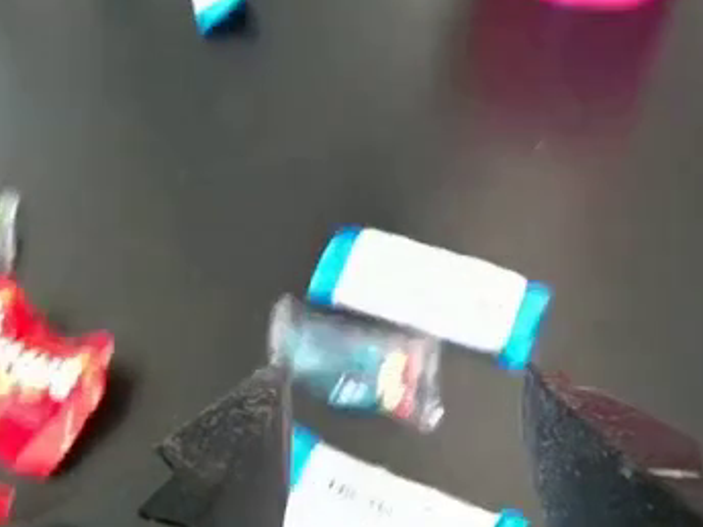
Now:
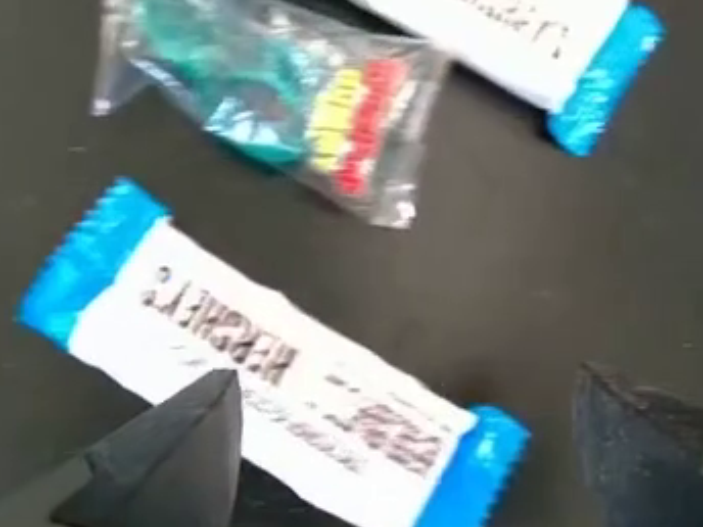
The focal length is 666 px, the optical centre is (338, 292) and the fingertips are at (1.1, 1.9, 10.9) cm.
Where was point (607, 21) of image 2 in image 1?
[518, 298]
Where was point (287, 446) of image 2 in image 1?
out of view
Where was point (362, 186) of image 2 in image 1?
[411, 409]
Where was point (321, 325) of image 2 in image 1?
[407, 482]
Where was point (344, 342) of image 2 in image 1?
[420, 488]
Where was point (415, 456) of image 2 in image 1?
out of view
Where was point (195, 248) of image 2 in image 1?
[338, 457]
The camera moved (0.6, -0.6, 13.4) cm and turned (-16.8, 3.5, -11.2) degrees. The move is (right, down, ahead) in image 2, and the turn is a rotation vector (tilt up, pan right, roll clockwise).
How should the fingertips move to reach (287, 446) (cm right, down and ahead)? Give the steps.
Same point in image 1: out of view, so can't triangulate
Depth ~ 12.2 cm
Right of the camera = (x - centre x) * depth / focal length = (287 - 338) * 12.2 / 666 = -0.9 cm
Down from the camera = (y - centre y) * depth / focal length = (446 - 292) * 12.2 / 666 = 2.8 cm
From the fingertips = (right, down, depth) - fingertips = (-0.9, 2.8, 12.2) - (1.1, 1.9, 10.9) = (-2.0, 0.9, 1.3) cm
Between the fingers? maybe
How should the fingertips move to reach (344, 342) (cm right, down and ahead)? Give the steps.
Same point in image 1: (420, 488)
Lens distortion: too large to triangulate
Depth ~ 12.7 cm
Right of the camera = (x - centre x) * depth / focal length = (344 - 338) * 12.7 / 666 = 0.1 cm
Down from the camera = (y - centre y) * depth / focal length = (342 - 292) * 12.7 / 666 = 1.0 cm
From the fingertips = (right, down, depth) - fingertips = (0.1, 1.0, 12.7) - (1.1, 1.9, 10.9) = (-1.0, -0.9, 1.8) cm
Between the fingers? no
